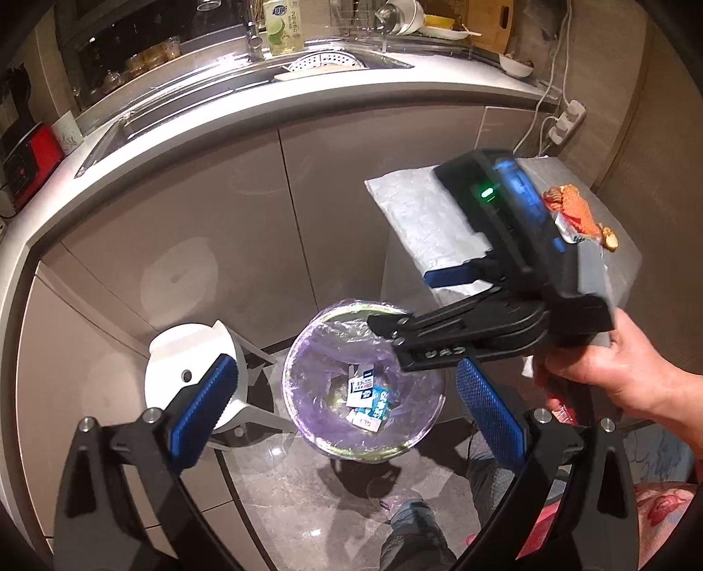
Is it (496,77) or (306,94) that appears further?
(496,77)

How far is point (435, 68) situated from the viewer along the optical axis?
1.433ft

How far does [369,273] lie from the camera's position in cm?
81.4

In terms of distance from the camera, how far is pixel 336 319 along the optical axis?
1.559 ft

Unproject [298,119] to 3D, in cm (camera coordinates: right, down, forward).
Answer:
(-7.5, -25.6, 35.5)

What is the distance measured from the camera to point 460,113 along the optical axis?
17.44 inches

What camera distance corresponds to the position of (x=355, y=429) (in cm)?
50.1

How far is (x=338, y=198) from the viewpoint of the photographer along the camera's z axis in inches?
20.66

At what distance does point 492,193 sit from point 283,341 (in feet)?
3.049

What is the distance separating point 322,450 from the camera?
354 mm

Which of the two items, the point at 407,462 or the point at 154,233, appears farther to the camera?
the point at 407,462

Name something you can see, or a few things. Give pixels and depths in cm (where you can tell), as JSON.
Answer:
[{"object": "sink", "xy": [307, 66]}, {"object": "wrapper", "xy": [360, 389], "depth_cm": 57.3}, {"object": "round trash bin", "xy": [307, 351], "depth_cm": 45.0}, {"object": "carton", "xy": [374, 410], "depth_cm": 54.4}]

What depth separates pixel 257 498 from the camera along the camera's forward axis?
2.315 feet

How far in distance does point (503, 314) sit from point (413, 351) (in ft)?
0.177

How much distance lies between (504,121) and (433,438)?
1.007m

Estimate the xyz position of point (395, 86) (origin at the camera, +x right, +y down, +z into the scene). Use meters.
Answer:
(0.080, -0.330, 0.352)

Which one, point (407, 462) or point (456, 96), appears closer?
point (456, 96)

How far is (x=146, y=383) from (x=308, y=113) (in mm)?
694
